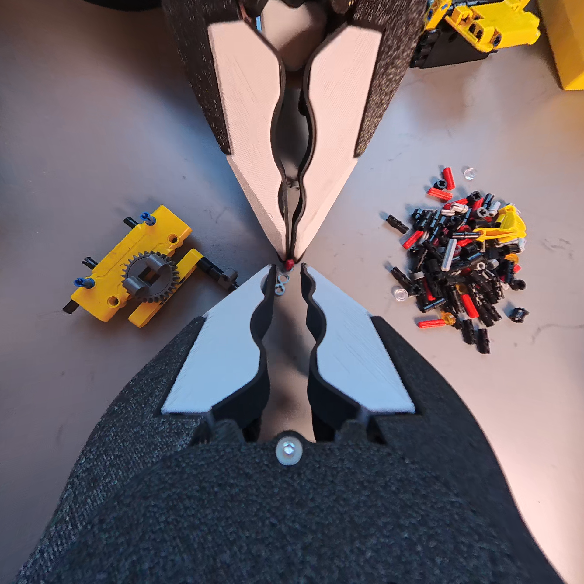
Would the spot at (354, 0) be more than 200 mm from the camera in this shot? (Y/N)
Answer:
N
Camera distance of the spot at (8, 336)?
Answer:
~146 mm
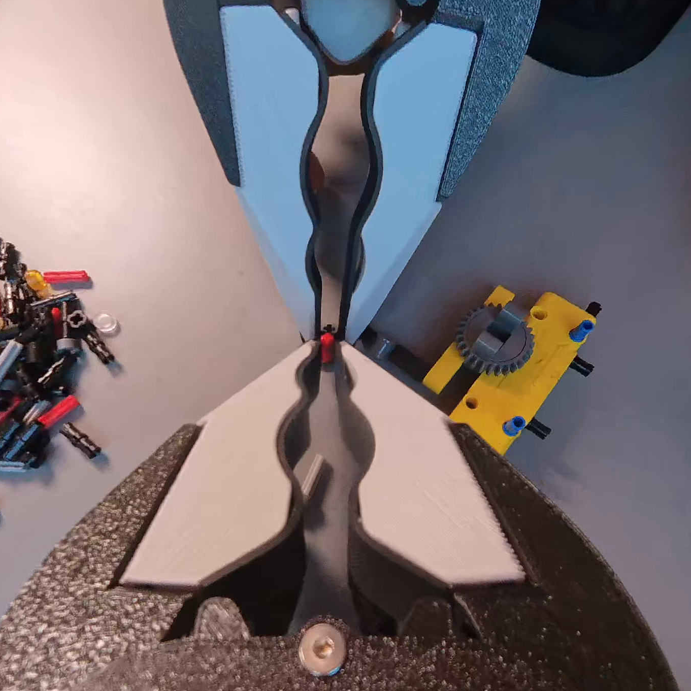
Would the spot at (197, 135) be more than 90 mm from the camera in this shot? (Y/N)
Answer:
Y
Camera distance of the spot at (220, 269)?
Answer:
~180 mm
